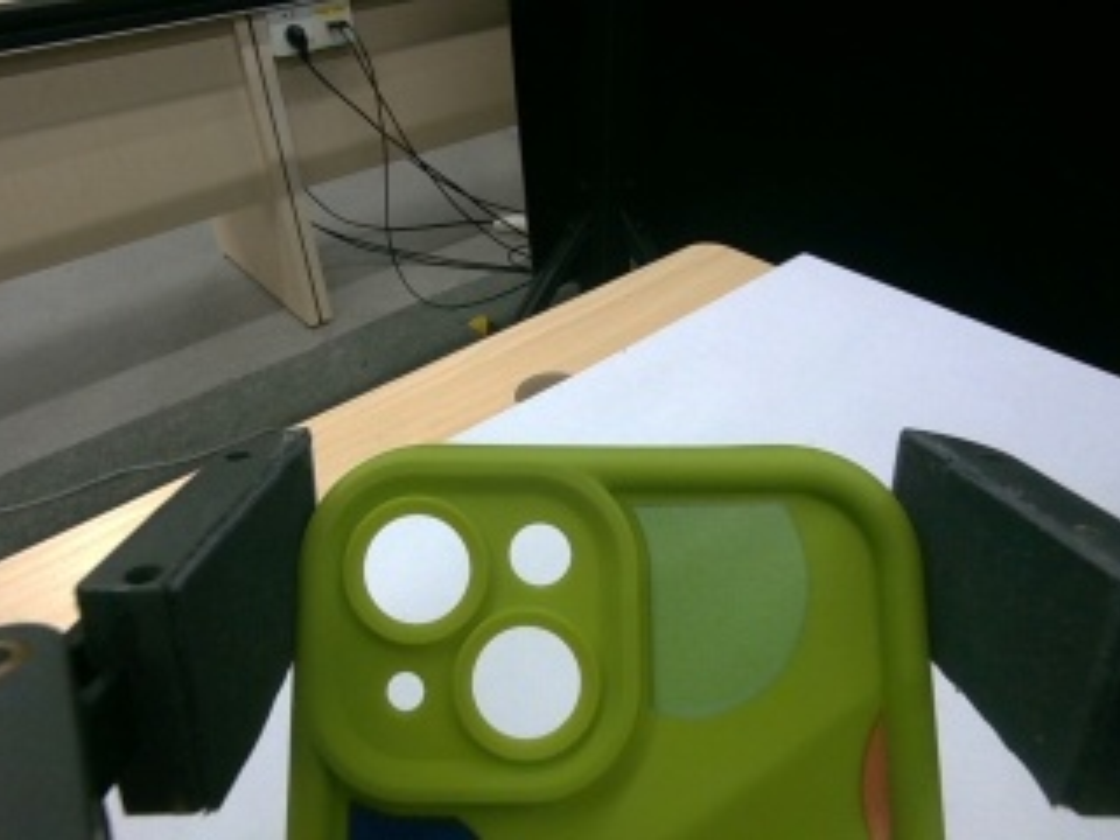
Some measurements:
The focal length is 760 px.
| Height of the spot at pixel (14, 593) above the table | 0.0 cm. |
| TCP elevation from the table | 19.8 cm. |
